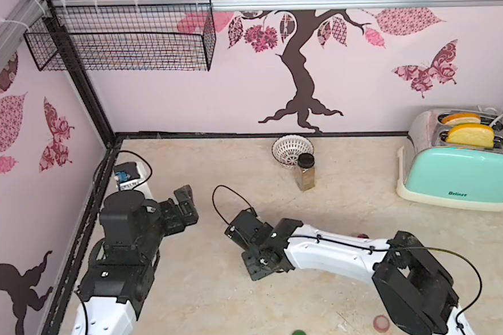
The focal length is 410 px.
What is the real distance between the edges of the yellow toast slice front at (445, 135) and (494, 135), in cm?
10.7
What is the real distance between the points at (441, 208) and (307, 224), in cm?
50.7
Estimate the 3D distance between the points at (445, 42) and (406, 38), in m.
0.103
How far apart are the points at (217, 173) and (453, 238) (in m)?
0.640
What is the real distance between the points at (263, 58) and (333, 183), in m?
0.381
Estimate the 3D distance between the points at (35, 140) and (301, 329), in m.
0.682
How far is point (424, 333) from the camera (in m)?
0.567
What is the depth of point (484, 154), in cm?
94.7
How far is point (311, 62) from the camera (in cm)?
109.9
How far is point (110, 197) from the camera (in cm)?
60.0
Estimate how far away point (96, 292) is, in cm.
53.7
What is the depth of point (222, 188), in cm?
84.5
